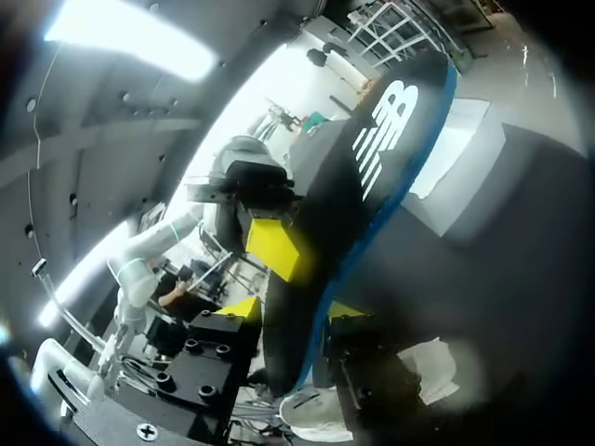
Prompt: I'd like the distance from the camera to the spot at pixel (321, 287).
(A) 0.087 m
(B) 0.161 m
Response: (A) 0.087 m

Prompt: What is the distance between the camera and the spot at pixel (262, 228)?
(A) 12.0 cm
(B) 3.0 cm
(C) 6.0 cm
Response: (A) 12.0 cm

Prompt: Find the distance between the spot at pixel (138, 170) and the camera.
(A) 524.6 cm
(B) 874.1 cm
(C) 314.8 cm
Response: (C) 314.8 cm

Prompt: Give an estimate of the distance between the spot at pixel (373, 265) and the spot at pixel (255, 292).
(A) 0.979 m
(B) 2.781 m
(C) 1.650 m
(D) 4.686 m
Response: (B) 2.781 m

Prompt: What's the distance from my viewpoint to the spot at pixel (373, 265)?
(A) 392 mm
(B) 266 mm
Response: (A) 392 mm

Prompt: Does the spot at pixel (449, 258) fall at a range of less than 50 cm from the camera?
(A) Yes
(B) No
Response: (A) Yes

